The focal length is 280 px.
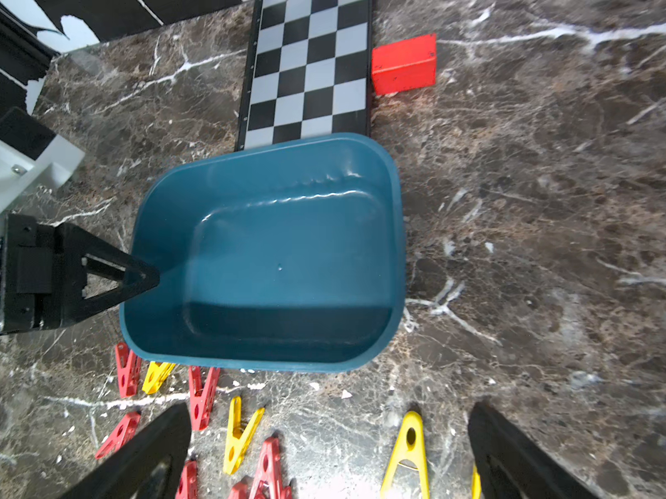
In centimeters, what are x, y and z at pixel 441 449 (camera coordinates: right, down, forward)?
(8.0, 13.8, 20.7)

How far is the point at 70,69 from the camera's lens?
50.6 cm

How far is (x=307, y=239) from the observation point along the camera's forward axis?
0.911 ft

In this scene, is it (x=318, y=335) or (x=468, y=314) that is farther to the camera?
(x=318, y=335)

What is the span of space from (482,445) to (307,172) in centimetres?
23.0

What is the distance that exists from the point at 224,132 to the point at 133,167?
151 mm

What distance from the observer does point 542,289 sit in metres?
0.21

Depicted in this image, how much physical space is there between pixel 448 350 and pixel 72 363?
1.403ft

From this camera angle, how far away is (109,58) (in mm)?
476

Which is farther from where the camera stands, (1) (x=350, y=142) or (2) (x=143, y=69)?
(2) (x=143, y=69)

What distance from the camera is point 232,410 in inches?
9.79

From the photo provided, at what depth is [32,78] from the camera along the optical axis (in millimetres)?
563

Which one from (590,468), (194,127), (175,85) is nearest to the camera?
(590,468)

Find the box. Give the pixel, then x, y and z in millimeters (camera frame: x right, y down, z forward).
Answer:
(278, 259), at (-55, 9, 281)

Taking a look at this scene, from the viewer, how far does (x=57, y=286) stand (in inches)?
7.06

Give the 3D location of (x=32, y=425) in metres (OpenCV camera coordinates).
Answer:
(-0.363, 0.198, 0.325)

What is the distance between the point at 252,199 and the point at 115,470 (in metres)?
0.26

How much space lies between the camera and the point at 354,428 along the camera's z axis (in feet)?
0.74
